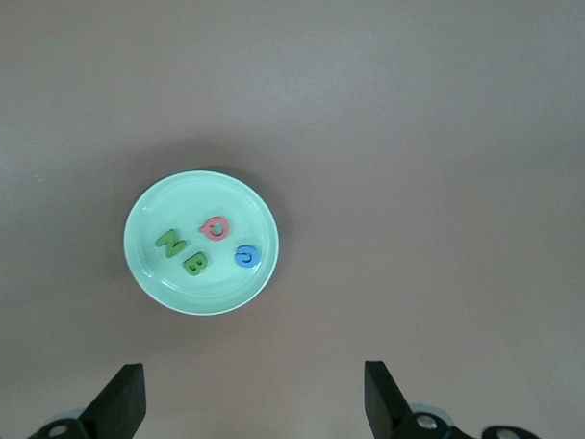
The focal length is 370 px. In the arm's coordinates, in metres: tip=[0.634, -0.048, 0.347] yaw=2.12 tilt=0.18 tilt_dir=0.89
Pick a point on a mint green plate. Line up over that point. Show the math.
Mint green plate: pixel (214, 283)
Where the gripper would land: (252, 205)
Error right in the picture ~ -0.057 m
Error up in the picture ~ -0.110 m
Picture right, in the arm's axes = (cos(yaw), sin(yaw)) = (cos(2.12), sin(2.12)) = (-0.522, 0.853)
Picture up, in the arm's axes = (-sin(yaw), cos(yaw)) = (-0.853, -0.522)
Move = error right * picture right + error up * picture up = -0.057 * (-0.522, 0.853) + (-0.110) * (-0.853, -0.522) = (0.124, 0.009) m
Target = tip + move = (0.634, -0.048) + (0.124, 0.009) = (0.758, -0.039) m
Length of the move = sqrt(0.124**2 + 0.009**2) = 0.124 m
Already lined up (within 0.02 m)? 0.124 >= 0.02, so no
